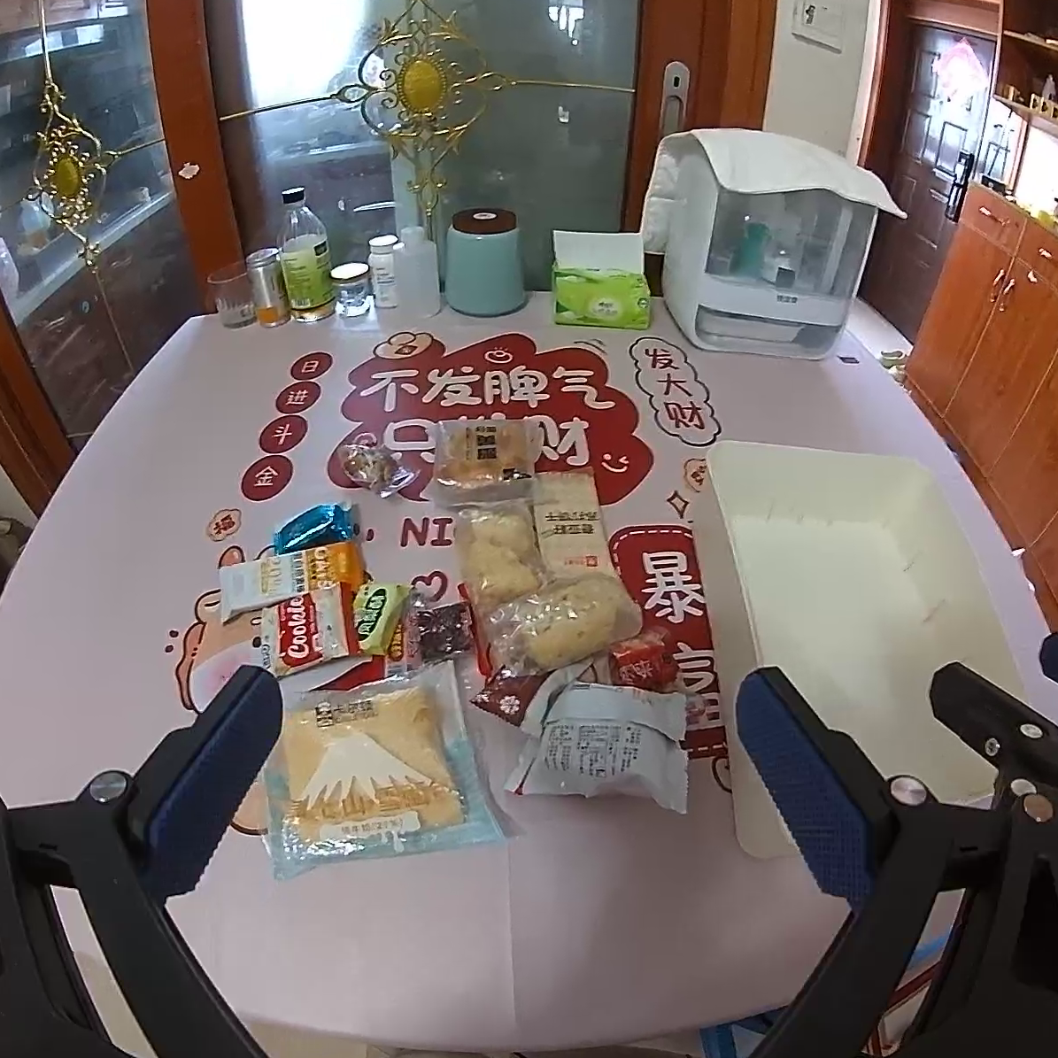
Please report the distance between the lens and the bread packet seen at (562, 622).
(A) 36.0 centimeters
(B) 147.4 centimeters
(C) 298.5 centimeters
(D) 72.8 centimeters

(A)

How long would the bread packet seen at (562, 622) be if I held it up to a ruler?
(A) 5.0 centimeters
(B) 10.4 centimeters
(C) 3.4 centimeters
(D) 7.2 centimeters

(B)

Which is nearer to us in this shot, the teal canister or the white bin?
(A) the white bin
(B) the teal canister

(A)

